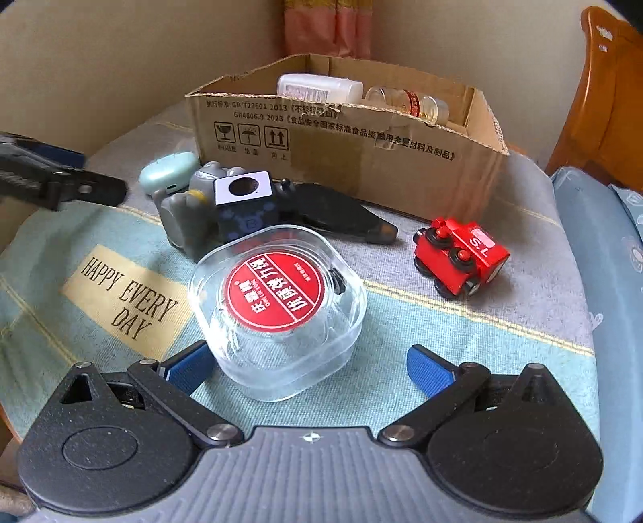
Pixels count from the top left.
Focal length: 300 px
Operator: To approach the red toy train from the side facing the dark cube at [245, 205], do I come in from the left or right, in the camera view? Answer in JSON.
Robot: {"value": "left"}
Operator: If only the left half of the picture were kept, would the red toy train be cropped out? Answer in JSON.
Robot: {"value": "yes"}
